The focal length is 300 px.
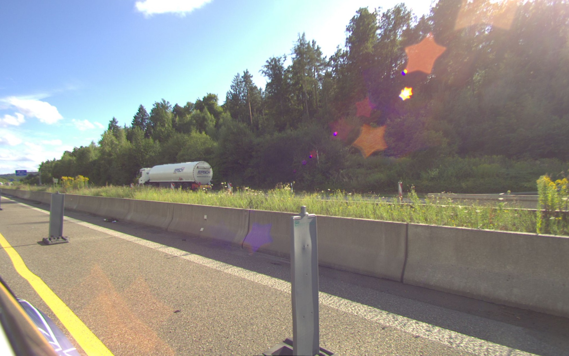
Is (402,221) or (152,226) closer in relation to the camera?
(402,221)

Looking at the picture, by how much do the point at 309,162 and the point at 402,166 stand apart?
992 centimetres

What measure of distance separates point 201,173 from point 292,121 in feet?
164

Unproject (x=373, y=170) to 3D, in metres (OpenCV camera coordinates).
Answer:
(9.67, -0.62, 30.68)

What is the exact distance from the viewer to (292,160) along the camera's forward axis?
36.7m

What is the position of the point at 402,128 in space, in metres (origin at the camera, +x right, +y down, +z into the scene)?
(15.38, -5.98, 37.31)

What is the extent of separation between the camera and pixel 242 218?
6.78 meters

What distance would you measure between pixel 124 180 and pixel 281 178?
48457 millimetres

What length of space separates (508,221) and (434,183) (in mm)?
22672

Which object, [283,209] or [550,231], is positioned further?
[283,209]

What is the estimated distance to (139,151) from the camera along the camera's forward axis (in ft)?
227

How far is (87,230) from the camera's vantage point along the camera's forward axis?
30.9 feet

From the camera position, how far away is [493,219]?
4.02m

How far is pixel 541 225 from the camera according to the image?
12.7ft

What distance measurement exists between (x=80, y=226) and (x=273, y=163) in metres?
29.4

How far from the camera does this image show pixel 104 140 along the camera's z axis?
7881 cm

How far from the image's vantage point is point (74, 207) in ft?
54.2

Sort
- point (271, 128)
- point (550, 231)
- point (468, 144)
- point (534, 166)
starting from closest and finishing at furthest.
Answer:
point (550, 231)
point (534, 166)
point (468, 144)
point (271, 128)

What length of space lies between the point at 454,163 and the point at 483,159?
279 cm

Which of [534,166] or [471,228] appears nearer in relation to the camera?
[471,228]

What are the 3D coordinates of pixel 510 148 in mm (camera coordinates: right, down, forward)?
(24818, -2988, 31813)

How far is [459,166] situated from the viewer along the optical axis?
25214mm

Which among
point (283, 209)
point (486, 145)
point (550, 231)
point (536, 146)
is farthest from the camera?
point (486, 145)
